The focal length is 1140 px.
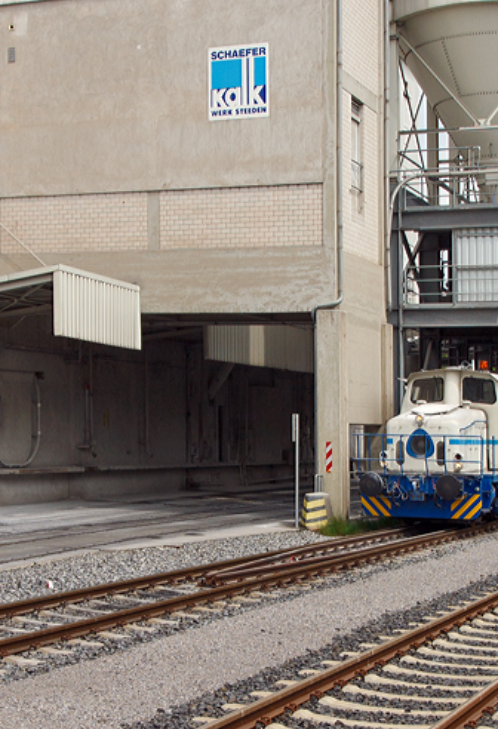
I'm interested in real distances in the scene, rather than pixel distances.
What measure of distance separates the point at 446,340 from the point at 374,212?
18.2 ft

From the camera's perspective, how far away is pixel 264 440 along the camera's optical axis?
40.2 meters

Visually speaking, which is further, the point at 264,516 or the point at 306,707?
the point at 264,516

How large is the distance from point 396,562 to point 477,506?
4751 mm

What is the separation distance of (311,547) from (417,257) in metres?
11.0

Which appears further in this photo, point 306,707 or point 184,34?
point 184,34

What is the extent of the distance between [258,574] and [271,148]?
11.2 m

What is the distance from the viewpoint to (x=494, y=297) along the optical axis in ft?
80.6

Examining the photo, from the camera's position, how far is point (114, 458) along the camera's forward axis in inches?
1208

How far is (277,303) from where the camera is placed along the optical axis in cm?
2299

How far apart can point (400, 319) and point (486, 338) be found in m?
4.87

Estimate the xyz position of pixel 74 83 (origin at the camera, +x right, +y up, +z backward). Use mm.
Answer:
(-3768, 6073, -24802)

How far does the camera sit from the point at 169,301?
78.1 ft

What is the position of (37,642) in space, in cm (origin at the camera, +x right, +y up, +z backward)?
(-190, -250, -1015)

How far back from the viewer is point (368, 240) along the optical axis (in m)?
24.7

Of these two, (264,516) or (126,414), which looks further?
(126,414)

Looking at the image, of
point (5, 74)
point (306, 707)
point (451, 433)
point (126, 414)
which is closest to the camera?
point (306, 707)

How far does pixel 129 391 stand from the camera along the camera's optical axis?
103 feet

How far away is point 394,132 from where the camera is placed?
26.7 m

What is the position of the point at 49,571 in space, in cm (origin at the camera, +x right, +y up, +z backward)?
(-264, -274, -1499)

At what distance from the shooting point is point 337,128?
75.6 feet

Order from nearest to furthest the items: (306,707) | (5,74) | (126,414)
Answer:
(306,707) < (5,74) < (126,414)

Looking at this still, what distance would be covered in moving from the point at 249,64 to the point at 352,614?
14.7 metres
